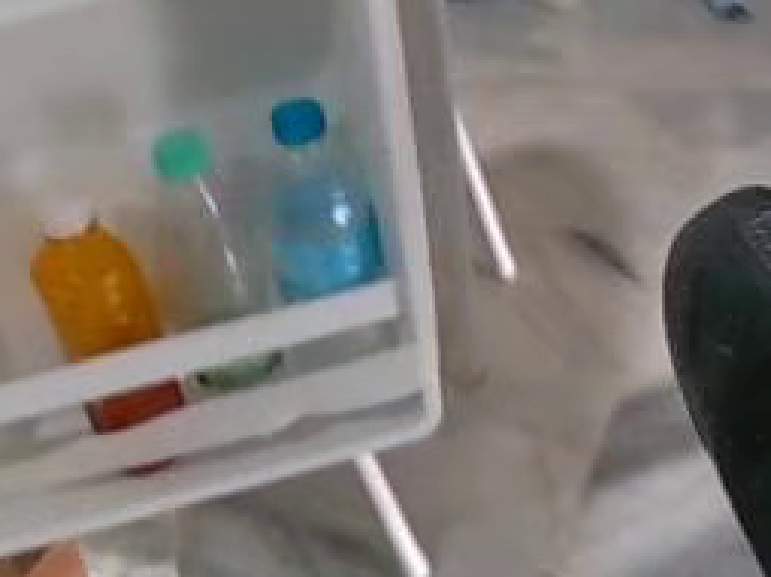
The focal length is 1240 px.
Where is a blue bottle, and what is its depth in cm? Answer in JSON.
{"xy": [322, 215], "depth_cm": 69.1}
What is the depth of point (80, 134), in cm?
69.1
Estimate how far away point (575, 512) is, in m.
1.054
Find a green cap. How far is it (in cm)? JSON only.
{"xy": [179, 155], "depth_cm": 67.0}
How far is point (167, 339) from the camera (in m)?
0.706
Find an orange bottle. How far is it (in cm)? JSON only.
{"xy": [86, 276], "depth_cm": 70.4}
